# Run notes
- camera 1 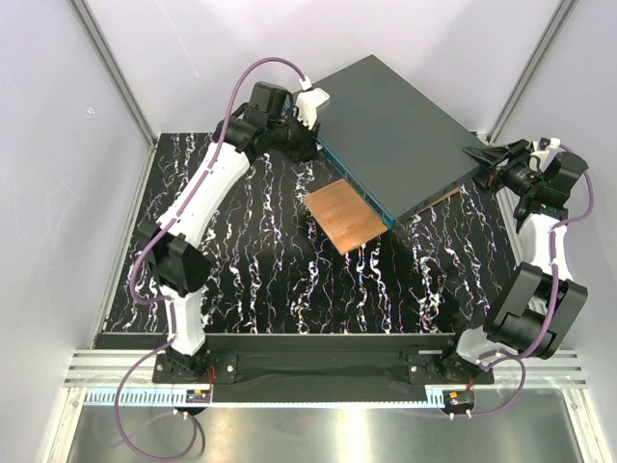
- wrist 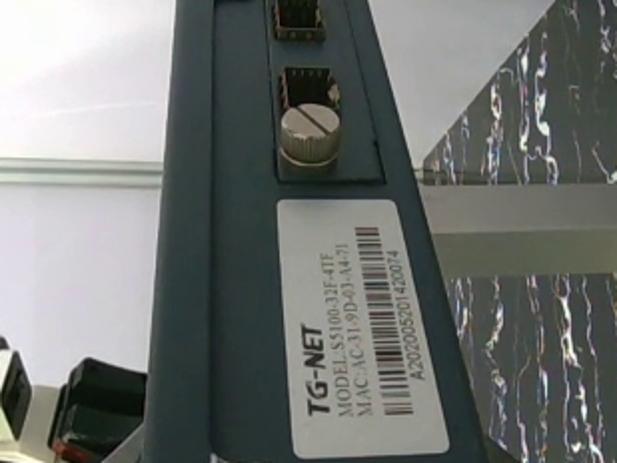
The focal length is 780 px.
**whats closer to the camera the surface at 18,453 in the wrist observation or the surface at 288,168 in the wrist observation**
surface at 288,168 in the wrist observation

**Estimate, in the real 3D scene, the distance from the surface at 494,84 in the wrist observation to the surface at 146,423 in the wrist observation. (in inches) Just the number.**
32.2

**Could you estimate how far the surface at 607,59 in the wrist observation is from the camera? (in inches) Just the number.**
24.7

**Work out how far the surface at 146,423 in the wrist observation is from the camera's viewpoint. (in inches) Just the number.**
3.8

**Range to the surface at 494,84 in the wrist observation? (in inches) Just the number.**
34.0

